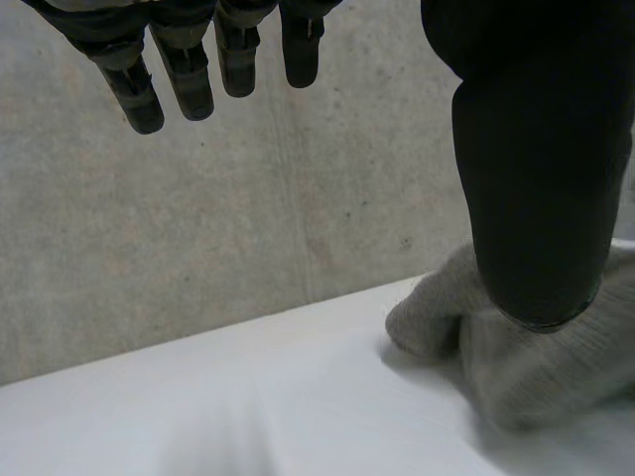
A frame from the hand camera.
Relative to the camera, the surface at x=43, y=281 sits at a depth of 60.5cm.
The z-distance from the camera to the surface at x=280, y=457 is 35.3cm.
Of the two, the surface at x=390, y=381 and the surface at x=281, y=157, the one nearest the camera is the surface at x=390, y=381.
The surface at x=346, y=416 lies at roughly 39.4cm from the camera.
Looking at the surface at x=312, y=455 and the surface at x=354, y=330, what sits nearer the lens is the surface at x=312, y=455.
